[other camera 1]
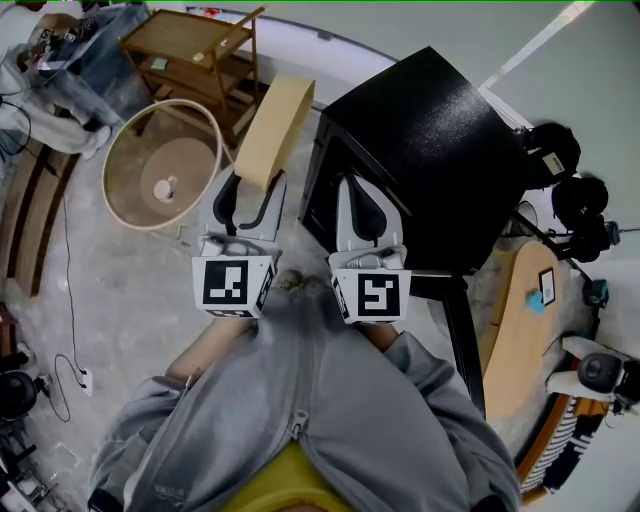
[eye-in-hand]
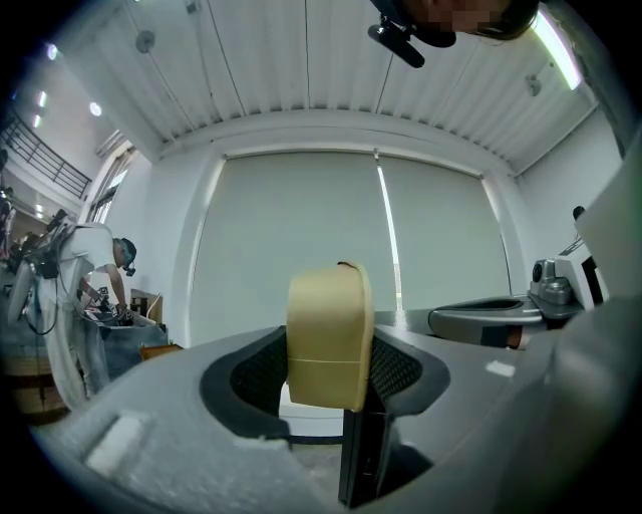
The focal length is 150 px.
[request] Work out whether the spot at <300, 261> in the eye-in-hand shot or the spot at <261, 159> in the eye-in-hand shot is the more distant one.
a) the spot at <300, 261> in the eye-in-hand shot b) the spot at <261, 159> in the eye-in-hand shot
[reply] b
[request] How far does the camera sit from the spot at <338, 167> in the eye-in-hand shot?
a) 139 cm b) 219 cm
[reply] a
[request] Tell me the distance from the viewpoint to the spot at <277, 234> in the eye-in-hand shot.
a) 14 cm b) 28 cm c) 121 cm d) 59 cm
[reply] c
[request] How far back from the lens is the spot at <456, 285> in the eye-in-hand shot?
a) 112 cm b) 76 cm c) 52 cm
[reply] a
